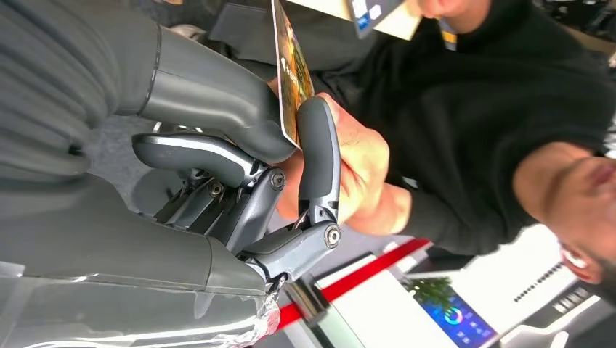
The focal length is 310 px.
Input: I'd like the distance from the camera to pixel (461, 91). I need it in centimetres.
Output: about 56.7 centimetres
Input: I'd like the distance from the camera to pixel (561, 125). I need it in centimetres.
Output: about 49.1 centimetres
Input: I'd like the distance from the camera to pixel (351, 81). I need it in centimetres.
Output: about 72.2 centimetres
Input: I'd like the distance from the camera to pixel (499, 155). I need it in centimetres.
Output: about 52.4 centimetres
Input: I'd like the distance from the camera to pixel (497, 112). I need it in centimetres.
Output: about 53.3 centimetres
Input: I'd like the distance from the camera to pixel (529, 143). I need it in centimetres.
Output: about 50.6 centimetres
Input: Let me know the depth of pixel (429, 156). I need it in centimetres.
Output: about 59.3 centimetres
